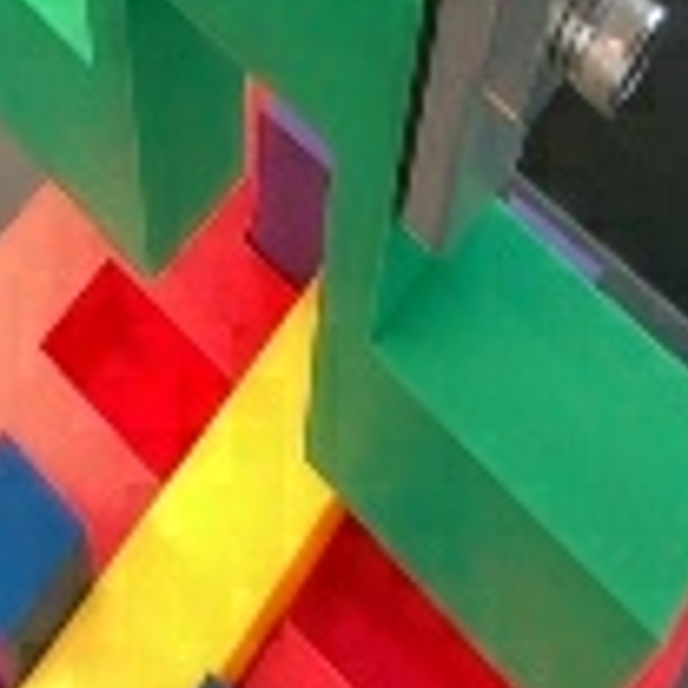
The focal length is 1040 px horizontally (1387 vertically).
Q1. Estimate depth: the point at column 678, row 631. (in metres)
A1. 0.322 metres

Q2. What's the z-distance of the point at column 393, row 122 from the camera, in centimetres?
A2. 12.5 centimetres

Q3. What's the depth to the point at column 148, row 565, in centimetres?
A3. 27.7 centimetres

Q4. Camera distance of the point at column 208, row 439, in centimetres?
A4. 29.3 centimetres

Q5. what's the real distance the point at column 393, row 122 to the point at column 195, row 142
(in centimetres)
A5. 8.0 centimetres

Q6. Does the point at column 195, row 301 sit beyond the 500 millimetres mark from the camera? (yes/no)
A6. no

